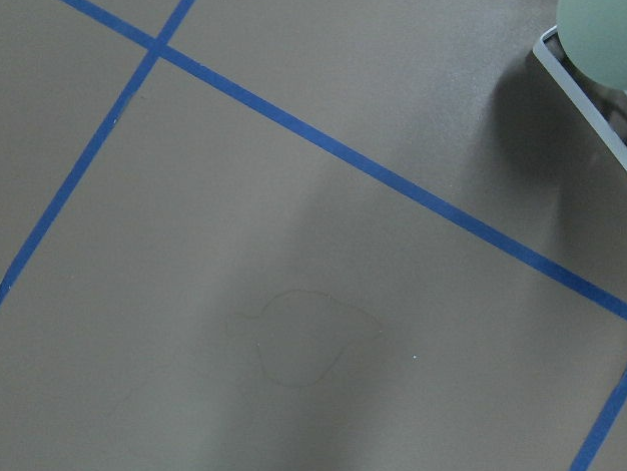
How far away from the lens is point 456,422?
30.3 centimetres

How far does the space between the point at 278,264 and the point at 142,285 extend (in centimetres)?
9.9

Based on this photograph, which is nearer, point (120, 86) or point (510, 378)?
point (510, 378)

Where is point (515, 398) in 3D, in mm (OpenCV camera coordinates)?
(132, 106, 301)

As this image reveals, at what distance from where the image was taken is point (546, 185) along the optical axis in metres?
0.311

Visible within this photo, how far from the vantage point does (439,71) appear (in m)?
0.325

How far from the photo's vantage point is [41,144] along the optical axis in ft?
1.138

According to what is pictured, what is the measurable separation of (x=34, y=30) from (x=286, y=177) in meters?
0.231

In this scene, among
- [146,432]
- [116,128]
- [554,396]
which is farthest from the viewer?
[116,128]

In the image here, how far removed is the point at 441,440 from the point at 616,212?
191mm

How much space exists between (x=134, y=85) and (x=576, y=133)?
0.317m

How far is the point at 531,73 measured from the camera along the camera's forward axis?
319 millimetres

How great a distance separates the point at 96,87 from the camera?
1.139 feet

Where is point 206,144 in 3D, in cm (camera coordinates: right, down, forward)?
(-7.7, -6.6, 33.5)

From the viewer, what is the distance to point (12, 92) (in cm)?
35.3

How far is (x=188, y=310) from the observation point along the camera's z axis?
0.326 m

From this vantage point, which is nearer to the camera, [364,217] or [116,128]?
[364,217]

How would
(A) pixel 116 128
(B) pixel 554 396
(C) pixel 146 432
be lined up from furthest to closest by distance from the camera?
(A) pixel 116 128, (C) pixel 146 432, (B) pixel 554 396

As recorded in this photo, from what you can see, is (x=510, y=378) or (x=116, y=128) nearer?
(x=510, y=378)

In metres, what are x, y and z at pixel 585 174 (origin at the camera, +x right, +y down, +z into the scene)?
(0.183, -0.041, 0.310)

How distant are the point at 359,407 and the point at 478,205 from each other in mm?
158

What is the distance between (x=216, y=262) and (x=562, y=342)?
0.782ft

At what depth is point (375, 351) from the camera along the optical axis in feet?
1.024
